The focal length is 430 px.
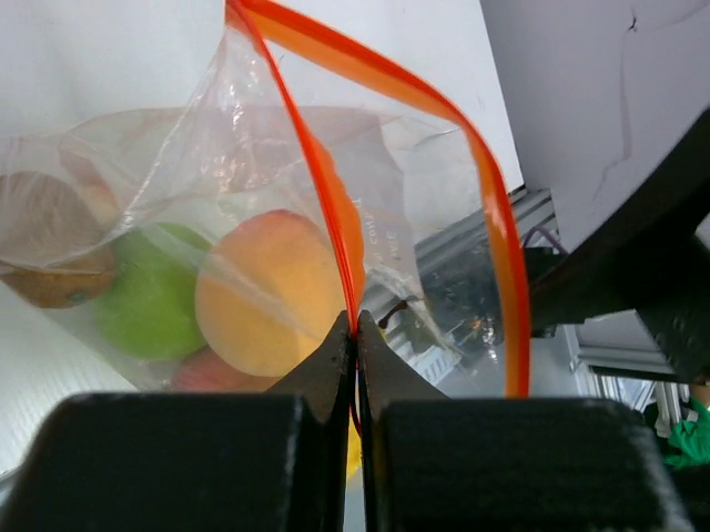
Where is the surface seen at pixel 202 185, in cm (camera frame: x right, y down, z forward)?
(-11.5, -6.2, 31.7)

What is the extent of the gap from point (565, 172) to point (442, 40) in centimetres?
29.8

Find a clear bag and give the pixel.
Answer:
(166,167)

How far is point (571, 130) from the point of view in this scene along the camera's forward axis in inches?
25.72

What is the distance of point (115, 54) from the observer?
287 mm

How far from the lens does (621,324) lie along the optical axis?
0.712m

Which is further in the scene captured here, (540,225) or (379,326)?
(540,225)

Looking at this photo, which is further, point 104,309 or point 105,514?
point 104,309

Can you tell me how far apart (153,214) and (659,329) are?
12.05 inches

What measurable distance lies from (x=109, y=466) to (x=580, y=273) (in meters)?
0.195

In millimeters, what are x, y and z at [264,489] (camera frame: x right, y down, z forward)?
(-7, 16, 31)

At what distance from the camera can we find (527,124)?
2.273 ft

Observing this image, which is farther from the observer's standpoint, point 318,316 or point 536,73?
point 536,73

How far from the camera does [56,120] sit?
10.34 inches

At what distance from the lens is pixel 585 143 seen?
2.129ft

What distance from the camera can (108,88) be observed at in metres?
0.283

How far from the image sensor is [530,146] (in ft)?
2.310

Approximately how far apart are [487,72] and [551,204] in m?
0.244
